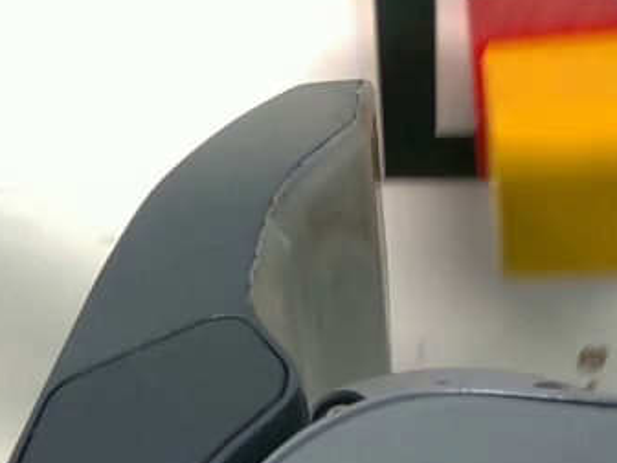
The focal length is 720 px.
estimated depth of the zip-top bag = Not visible.
the yellow cube depth estimate = 5.1 inches.
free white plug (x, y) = No free white plug in view.
the red cube camera distance = 6.6 inches.
the spot at (50, 21) camera distance = 8.8 inches.
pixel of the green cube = Not found.
